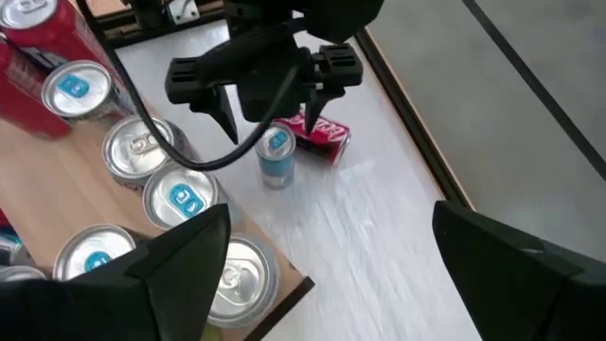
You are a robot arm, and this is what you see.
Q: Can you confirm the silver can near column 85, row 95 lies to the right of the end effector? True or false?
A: false
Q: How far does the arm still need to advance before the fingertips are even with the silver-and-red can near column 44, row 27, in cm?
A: 20.9 cm
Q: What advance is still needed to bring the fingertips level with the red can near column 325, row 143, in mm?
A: 358 mm
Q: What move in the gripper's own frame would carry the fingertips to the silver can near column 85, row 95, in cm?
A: 18.1 cm to the left, 2.7 cm up, 14.7 cm forward
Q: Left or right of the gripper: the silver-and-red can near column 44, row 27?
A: left
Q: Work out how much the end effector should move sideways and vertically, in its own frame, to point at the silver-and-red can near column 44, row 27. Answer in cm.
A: 24.7 cm to the left, 8.0 cm up
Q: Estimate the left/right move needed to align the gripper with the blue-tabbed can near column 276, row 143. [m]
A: 0.044 m to the left
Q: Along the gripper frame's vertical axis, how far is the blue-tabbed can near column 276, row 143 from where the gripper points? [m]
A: 0.049 m down
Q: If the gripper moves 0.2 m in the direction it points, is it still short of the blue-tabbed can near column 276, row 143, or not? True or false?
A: true
